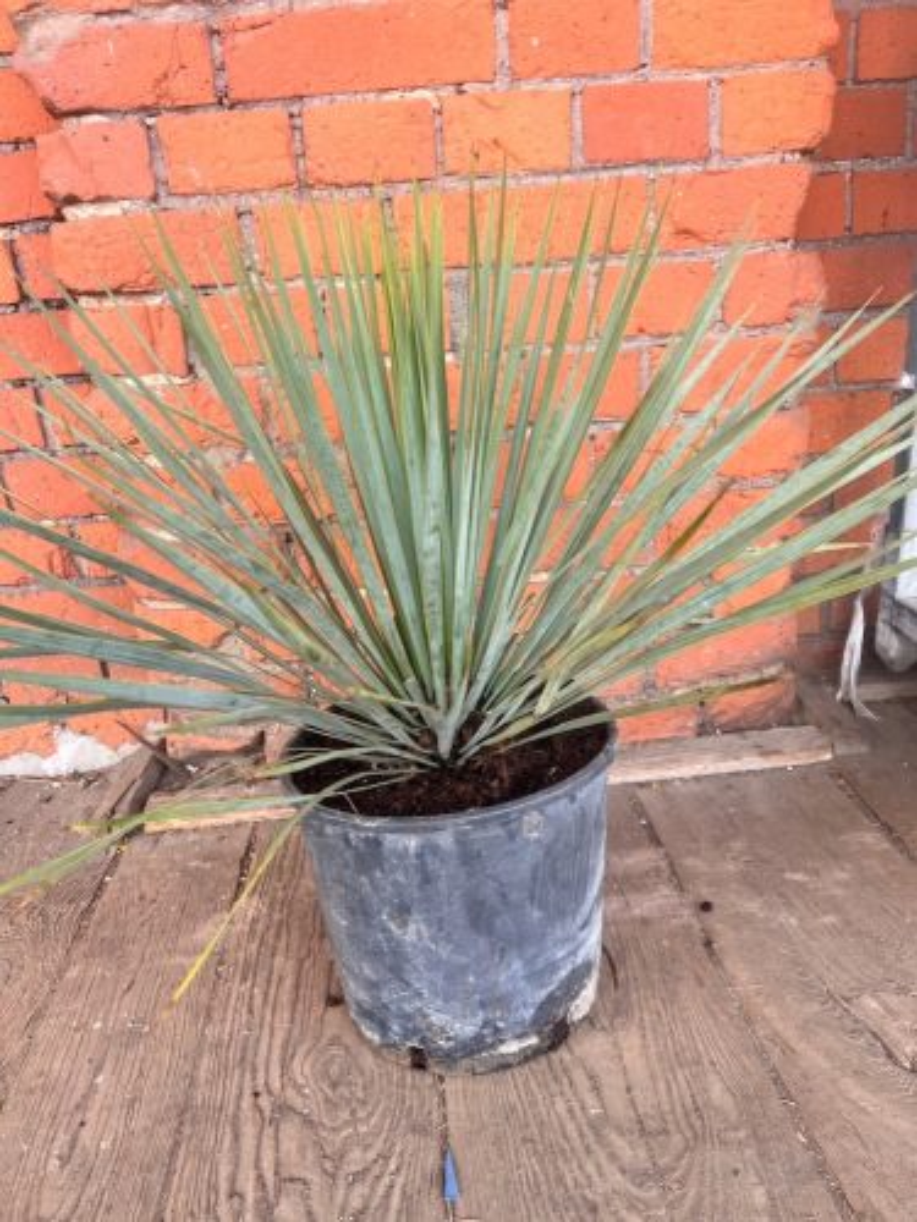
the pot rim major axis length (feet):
1
